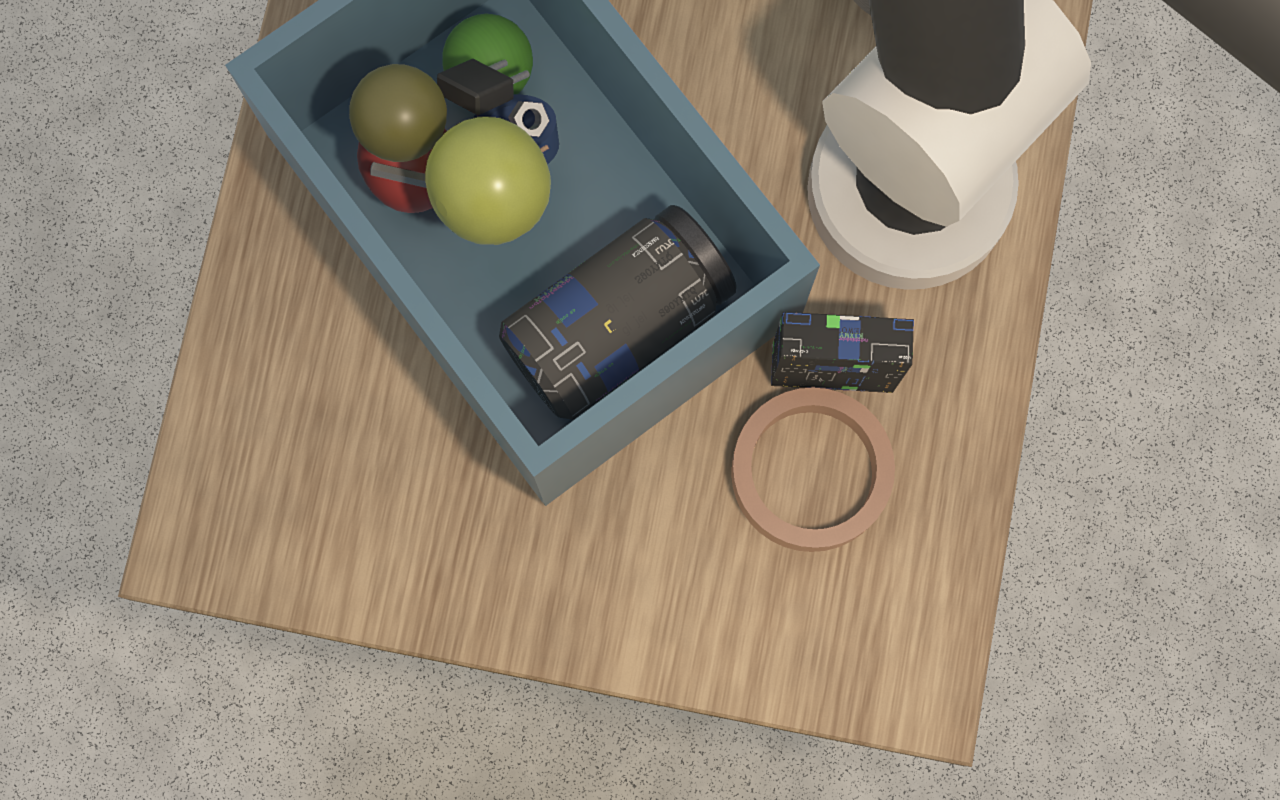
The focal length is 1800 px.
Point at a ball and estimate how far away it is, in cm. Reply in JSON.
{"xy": [398, 113], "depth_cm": 102.9}
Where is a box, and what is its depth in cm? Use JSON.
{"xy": [841, 352], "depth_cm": 103.9}
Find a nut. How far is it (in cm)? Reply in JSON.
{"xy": [537, 112], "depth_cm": 106.7}
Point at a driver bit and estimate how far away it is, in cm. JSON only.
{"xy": [398, 174], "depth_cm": 107.6}
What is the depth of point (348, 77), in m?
1.13
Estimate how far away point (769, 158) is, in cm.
115.0
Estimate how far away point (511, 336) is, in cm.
105.9
